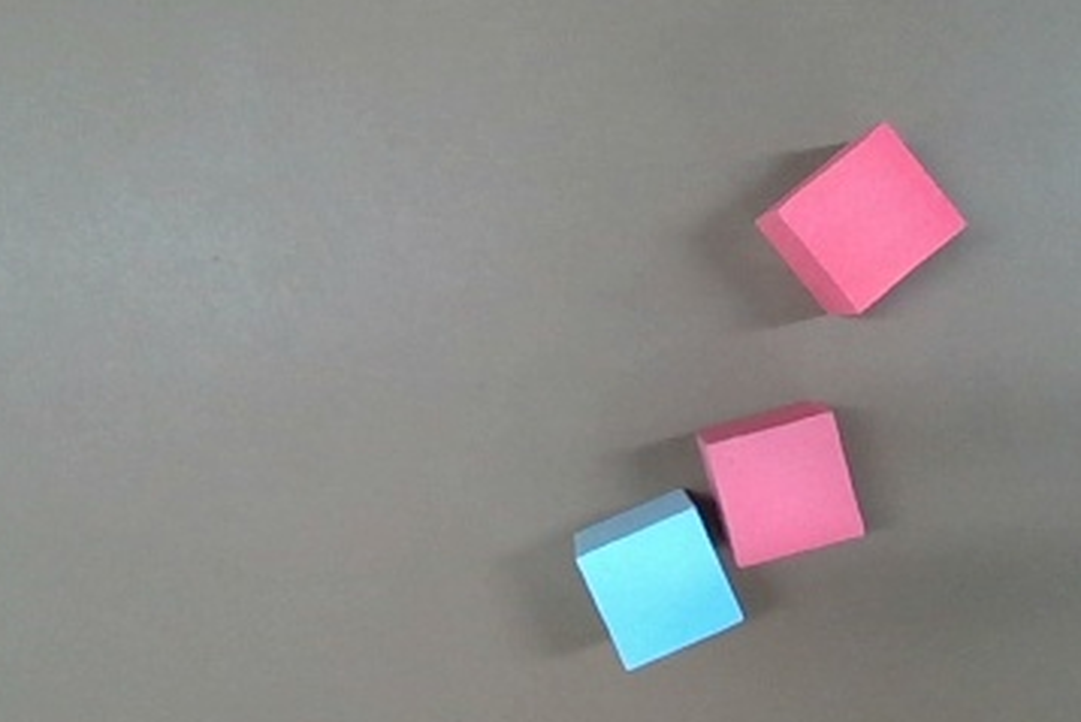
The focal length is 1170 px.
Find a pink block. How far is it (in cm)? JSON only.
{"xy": [871, 212], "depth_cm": 51.8}
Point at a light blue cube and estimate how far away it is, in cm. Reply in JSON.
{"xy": [647, 560], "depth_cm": 53.7}
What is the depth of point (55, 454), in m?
0.596
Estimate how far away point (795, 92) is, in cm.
57.1
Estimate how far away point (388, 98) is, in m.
0.573
